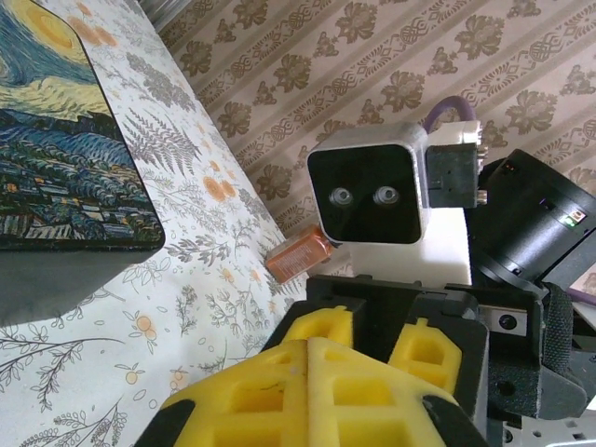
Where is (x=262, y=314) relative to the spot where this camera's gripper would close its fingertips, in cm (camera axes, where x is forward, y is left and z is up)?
(32.6, 4.7, -7.0)

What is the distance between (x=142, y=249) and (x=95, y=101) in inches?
4.05

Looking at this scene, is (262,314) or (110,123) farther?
(262,314)

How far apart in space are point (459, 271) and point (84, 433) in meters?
0.211

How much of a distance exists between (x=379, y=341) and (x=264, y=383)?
0.085 m

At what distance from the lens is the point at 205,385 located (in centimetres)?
6.9

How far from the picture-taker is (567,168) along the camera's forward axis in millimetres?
548

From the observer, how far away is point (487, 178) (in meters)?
0.212

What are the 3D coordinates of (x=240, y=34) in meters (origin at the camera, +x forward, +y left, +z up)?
(0.660, 0.111, 0.346)

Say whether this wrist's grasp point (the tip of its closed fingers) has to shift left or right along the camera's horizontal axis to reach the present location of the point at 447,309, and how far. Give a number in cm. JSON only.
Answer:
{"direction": "right", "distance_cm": 4.9}

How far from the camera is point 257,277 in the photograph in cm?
45.7

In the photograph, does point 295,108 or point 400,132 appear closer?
point 400,132

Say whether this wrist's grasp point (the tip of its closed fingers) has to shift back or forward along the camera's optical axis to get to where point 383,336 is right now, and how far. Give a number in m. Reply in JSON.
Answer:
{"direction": "forward", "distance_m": 0.052}

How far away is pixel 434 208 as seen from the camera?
0.445ft

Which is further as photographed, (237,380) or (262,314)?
(262,314)

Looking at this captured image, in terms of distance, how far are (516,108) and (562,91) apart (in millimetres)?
65

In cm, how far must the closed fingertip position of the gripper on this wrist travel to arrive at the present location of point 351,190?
6.7

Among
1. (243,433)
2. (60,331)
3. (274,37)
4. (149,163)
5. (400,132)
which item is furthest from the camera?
(274,37)

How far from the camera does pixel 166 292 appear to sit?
0.306 m

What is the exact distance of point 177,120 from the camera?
511 millimetres

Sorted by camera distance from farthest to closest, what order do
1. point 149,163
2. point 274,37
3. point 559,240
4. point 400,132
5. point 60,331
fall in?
point 274,37
point 149,163
point 60,331
point 559,240
point 400,132

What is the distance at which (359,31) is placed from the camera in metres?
0.605

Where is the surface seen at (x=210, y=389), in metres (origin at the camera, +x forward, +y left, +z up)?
(0.068, 0.017, -0.031)

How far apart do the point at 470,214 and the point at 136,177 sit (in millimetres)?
193

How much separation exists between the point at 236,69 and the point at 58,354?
0.588 metres

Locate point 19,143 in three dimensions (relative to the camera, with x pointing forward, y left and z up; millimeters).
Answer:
(154, 121, 34)

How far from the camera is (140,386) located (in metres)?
0.237
